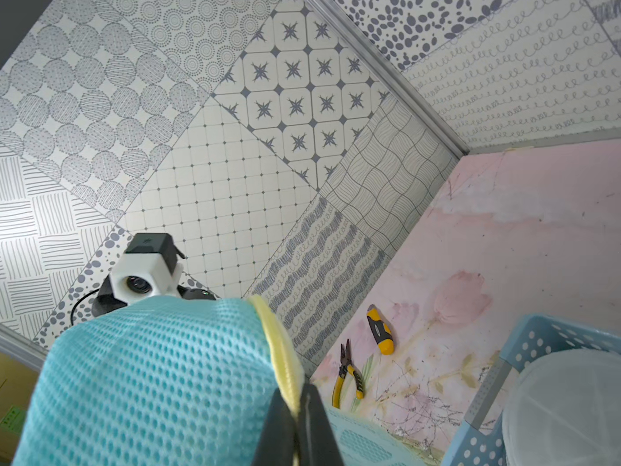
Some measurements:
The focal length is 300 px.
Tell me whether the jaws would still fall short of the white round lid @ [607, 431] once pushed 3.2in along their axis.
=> Yes
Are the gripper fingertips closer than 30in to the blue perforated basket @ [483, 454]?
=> Yes
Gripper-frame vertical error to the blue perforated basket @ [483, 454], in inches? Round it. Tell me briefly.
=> Go 11in down.
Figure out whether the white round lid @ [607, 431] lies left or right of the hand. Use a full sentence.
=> The lateral correction needed for the white round lid @ [607, 431] is to the right.
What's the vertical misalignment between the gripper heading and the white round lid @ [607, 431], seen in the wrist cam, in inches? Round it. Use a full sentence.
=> Relative to where the jaws point in the wrist view, the white round lid @ [607, 431] is 8in down.
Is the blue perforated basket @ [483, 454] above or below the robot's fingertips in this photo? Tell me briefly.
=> In the photo, the blue perforated basket @ [483, 454] is below the robot's fingertips.
